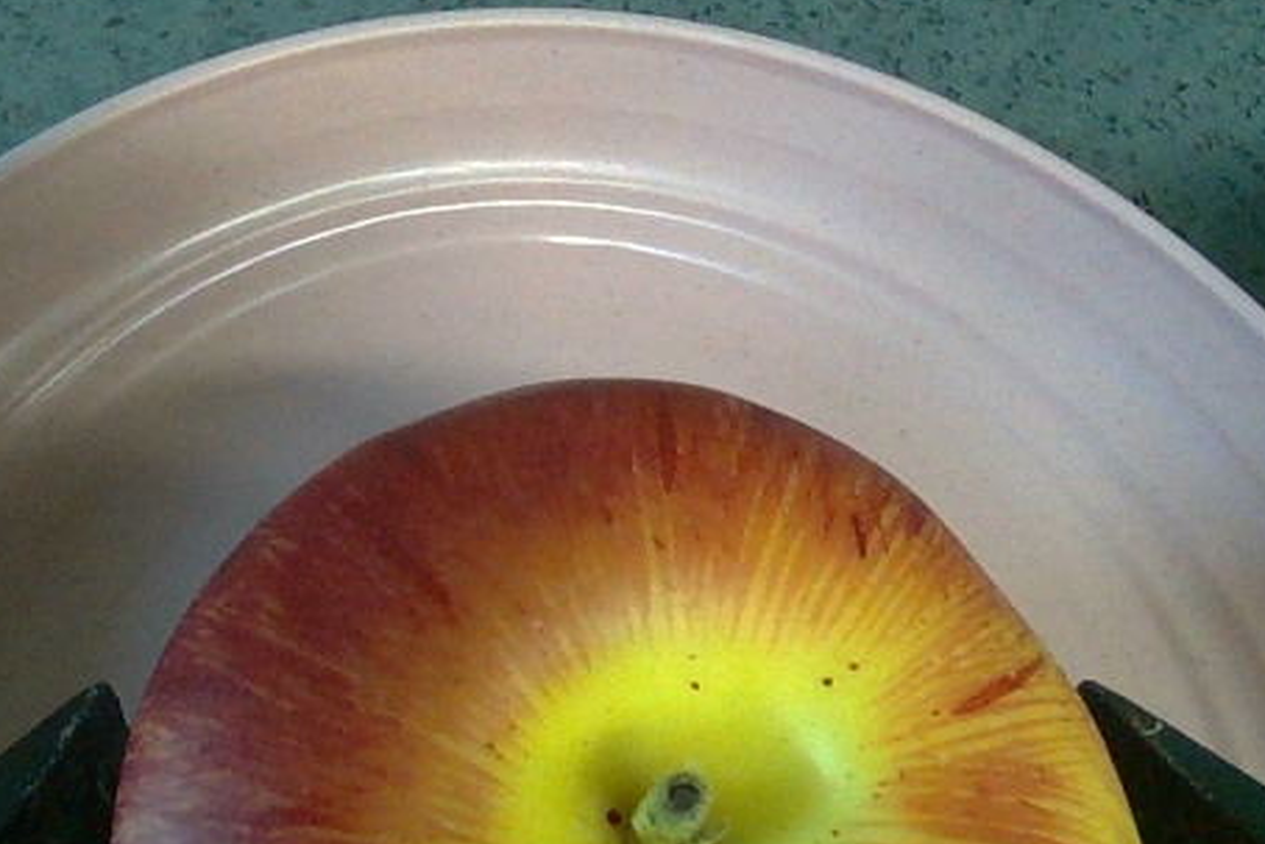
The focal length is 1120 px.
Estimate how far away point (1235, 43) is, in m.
0.20
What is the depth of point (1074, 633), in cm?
13.7
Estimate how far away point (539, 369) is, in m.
0.15
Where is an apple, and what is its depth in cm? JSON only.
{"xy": [603, 759], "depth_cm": 6.8}
